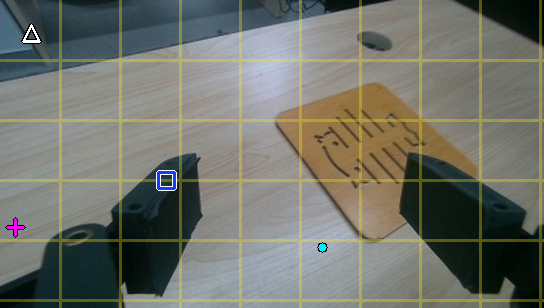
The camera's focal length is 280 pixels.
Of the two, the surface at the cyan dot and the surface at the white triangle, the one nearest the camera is the surface at the cyan dot.
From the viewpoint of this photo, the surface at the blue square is 7.7cm away.
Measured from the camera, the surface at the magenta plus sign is 18.0cm away.
